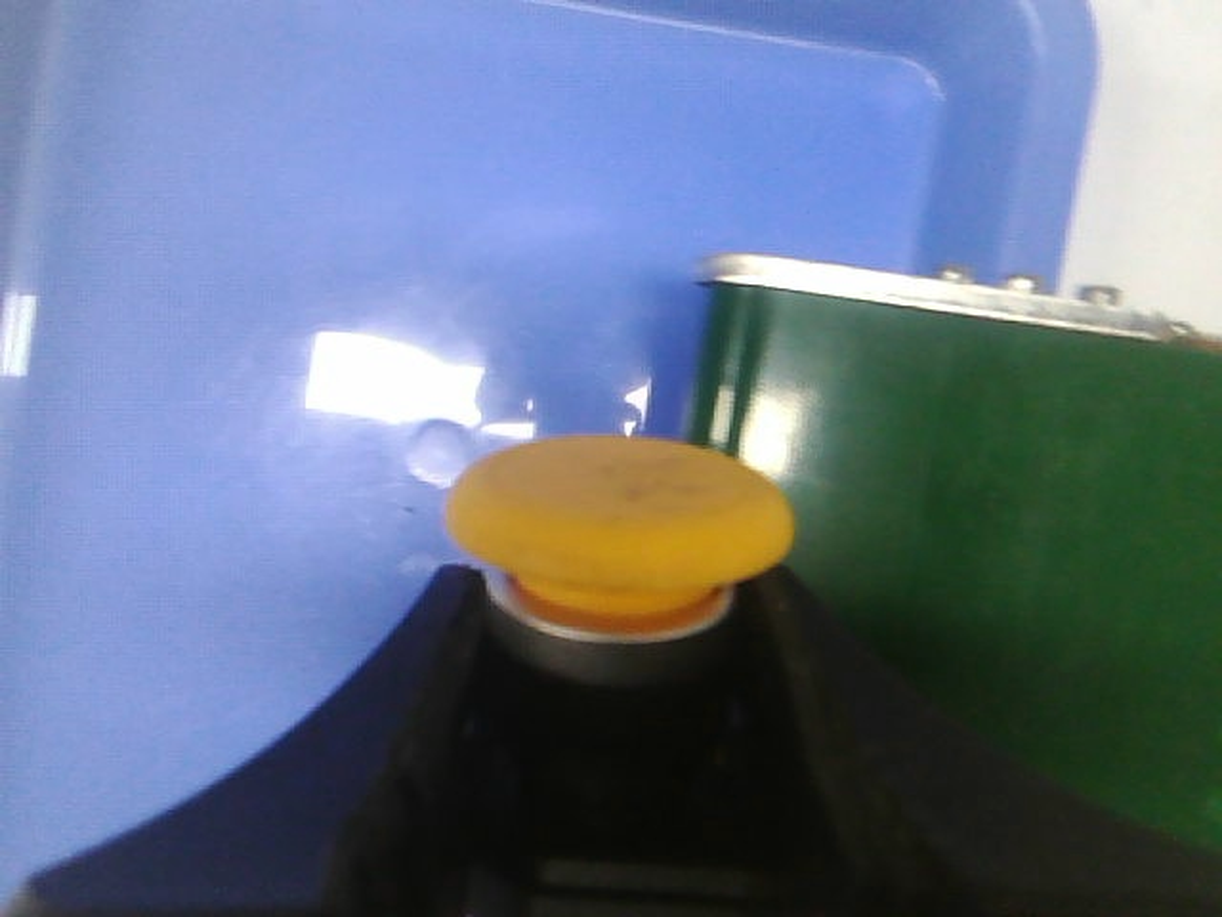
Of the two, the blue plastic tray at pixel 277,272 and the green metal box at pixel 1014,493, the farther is the blue plastic tray.
